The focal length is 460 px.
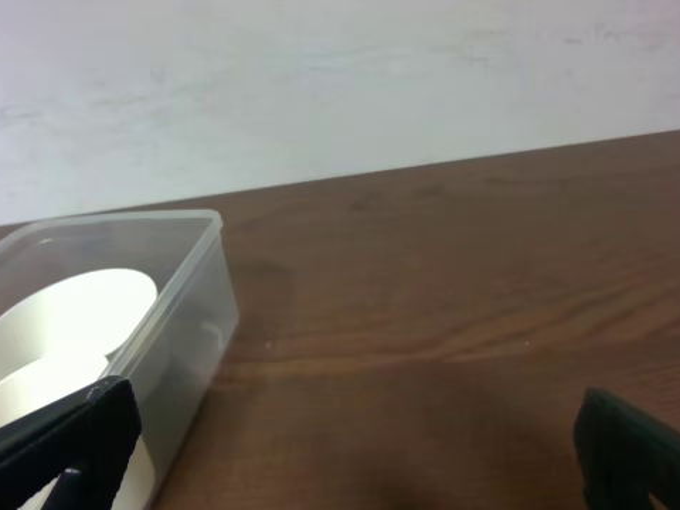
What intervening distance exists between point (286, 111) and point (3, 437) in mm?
548

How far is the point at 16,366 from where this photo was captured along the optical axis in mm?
319

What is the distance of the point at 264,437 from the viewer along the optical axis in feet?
0.988

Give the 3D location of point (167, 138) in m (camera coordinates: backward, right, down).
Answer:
(-0.580, -0.216, -0.147)

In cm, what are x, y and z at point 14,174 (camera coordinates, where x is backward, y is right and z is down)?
(-59.5, -41.8, -10.3)

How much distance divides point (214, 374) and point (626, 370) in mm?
291

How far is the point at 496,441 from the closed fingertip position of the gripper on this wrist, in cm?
20.8

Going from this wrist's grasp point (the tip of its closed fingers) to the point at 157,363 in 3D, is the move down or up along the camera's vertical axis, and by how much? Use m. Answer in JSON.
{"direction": "down", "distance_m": 0.030}

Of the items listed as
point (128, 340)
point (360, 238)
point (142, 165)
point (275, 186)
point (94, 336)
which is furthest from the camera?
point (275, 186)

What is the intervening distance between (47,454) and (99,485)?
0.71 inches

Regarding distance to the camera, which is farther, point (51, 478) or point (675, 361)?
point (675, 361)

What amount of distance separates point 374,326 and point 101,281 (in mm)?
217

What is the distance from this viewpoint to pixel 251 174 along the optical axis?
619 mm

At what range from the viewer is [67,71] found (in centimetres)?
53.1

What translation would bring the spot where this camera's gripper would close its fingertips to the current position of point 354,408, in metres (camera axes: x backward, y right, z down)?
(-0.212, 0.008, 0.068)

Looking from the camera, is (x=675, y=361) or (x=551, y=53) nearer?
(x=675, y=361)

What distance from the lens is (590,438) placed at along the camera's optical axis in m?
0.088

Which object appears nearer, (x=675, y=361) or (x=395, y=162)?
(x=675, y=361)

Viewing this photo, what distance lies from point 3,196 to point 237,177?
1.010 feet

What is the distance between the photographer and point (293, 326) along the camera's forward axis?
1.282 feet

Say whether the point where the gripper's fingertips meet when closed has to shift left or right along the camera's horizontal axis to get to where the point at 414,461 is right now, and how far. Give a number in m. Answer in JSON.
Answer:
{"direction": "right", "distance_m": 0.042}

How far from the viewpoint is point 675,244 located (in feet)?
1.275

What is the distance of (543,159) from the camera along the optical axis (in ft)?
1.905

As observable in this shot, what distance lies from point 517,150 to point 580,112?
9.3cm

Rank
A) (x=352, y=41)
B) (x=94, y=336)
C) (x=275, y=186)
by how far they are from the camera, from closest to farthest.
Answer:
(x=94, y=336)
(x=352, y=41)
(x=275, y=186)

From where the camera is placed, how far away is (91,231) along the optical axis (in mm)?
363

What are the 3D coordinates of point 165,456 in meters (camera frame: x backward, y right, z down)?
(-0.287, -0.108, 0.125)
